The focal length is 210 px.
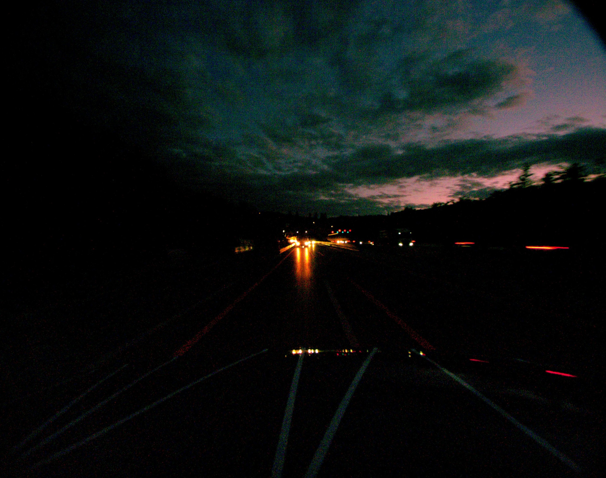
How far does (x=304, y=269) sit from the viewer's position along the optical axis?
38.8ft

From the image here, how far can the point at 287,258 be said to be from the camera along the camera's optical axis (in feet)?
61.9

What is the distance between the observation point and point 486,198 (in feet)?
188

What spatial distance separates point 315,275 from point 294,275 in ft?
3.39

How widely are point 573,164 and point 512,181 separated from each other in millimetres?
10544

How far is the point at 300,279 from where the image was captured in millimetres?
9090

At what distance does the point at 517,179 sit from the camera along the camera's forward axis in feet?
152

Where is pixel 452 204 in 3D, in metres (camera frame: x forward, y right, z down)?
(68.88, 48.13, -12.10)

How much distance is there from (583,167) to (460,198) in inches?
1145

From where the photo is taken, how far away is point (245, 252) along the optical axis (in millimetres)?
30516

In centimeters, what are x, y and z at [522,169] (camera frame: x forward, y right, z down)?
(4431, 4539, -1501)

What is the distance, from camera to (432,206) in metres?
72.1

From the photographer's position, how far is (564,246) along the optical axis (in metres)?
17.5

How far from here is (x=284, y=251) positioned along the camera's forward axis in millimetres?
29377

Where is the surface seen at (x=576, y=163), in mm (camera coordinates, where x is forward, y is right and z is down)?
(36817, 47175, -13454)
